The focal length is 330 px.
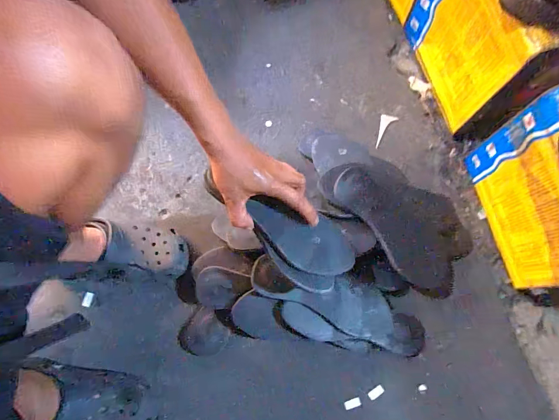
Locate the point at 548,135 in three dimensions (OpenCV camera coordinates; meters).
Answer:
(0.360, -0.099, 0.465)

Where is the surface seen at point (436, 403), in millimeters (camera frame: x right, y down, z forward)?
(261, 323, 536)

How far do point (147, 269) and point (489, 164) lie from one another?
0.607m

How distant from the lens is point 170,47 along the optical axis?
1.151ft

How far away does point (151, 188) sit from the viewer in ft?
2.069

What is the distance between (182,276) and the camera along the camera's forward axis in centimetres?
56.1

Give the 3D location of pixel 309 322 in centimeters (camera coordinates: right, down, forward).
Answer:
(4.8, 18.3, 52.9)

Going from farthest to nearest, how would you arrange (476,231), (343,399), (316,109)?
1. (316,109)
2. (476,231)
3. (343,399)

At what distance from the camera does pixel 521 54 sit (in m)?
0.490

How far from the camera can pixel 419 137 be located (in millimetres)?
661

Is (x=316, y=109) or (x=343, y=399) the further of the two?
(x=316, y=109)

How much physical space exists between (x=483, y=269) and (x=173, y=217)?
22.61 inches

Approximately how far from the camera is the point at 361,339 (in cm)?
53.0

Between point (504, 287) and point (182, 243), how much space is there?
57.5cm

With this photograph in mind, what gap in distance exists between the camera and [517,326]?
581 mm

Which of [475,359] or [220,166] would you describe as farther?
[475,359]

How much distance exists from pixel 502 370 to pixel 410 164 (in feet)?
1.302

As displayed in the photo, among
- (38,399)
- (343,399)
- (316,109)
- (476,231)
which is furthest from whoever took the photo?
(316,109)

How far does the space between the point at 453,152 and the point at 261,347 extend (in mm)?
509

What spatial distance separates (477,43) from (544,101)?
0.149m

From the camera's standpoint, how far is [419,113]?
0.683 meters

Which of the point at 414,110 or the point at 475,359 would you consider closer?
the point at 475,359

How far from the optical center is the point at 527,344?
57.0 centimetres
